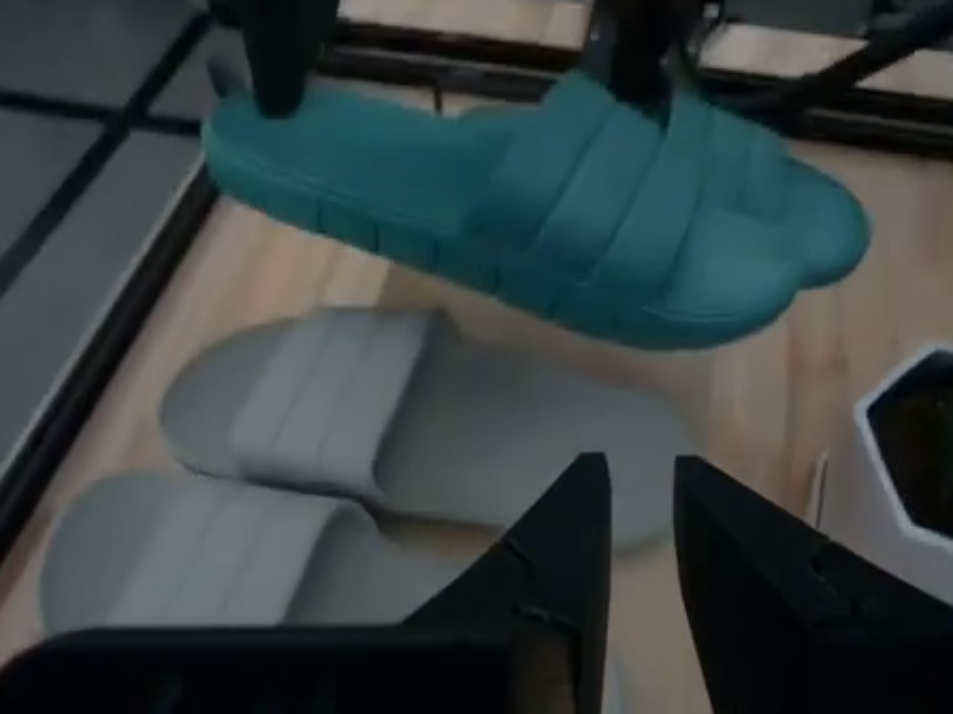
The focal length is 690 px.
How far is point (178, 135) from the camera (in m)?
1.901
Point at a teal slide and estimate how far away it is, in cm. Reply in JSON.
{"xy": [647, 231], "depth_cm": 25.5}
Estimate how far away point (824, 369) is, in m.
0.563
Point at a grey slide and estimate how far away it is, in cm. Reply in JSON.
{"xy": [344, 401], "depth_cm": 29.8}
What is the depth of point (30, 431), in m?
0.486
